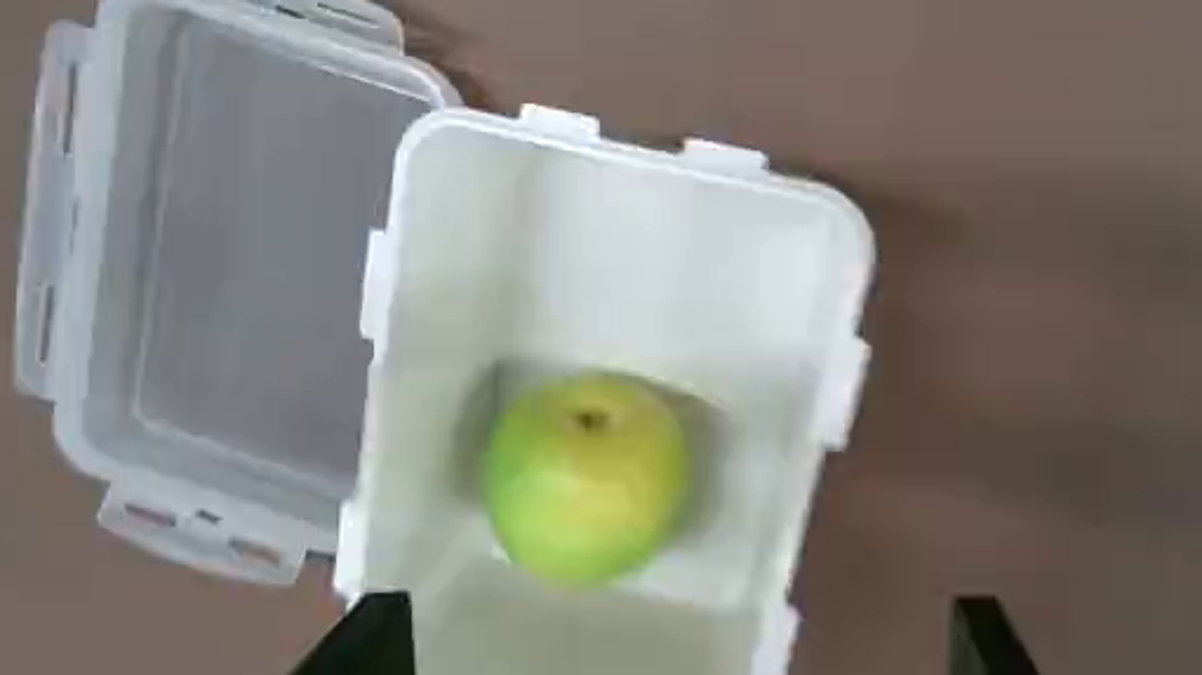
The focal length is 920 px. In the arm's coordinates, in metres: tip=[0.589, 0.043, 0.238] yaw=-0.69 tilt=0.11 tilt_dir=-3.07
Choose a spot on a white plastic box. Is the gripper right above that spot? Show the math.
White plastic box: pixel (546, 248)
Spot straight below the gripper: (770, 322)
Error right in the image ≈ -0.094 m
Error up in the image ≈ 0.031 m
Image right, in the arm's axes = (cos(yaw), sin(yaw)) = (cos(-0.69), sin(-0.69)) = (0.771, -0.637)
Image up, in the arm's axes = (-sin(yaw), cos(yaw)) = (0.637, 0.771)
Move = error right · image right + error up · image up = -0.094 · (0.771, -0.637) + 0.031 · (0.637, 0.771) = (-0.053, 0.084) m
New position = tip + move = (0.589, 0.043) + (-0.053, 0.084) = (0.536, 0.127) m
Length of the move = √((-0.053)² + 0.084²) = 0.099 m
Lined up (within 0.02 m)? 0.099 ≥ 0.02, so no
